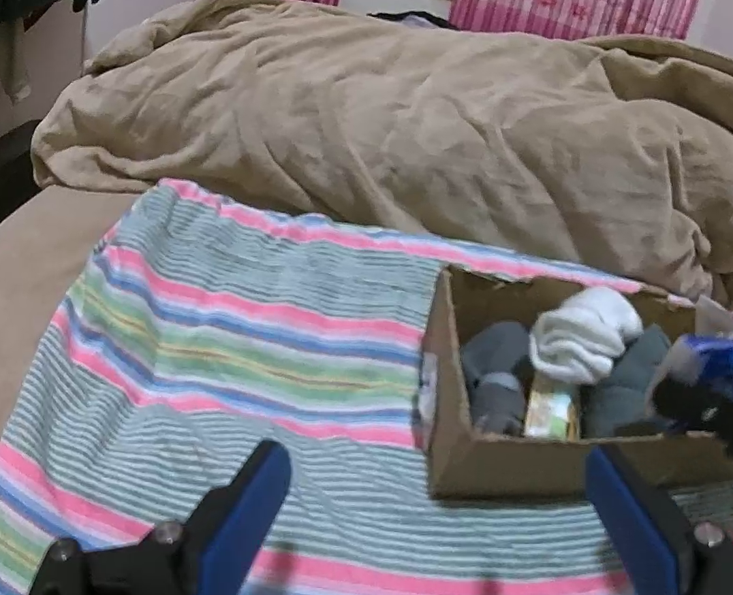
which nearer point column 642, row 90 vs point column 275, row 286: Point column 275, row 286
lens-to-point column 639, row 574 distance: 6.1 cm
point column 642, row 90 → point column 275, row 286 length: 51.5 cm
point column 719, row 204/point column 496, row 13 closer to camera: Point column 719, row 204
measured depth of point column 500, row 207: 36.9 cm
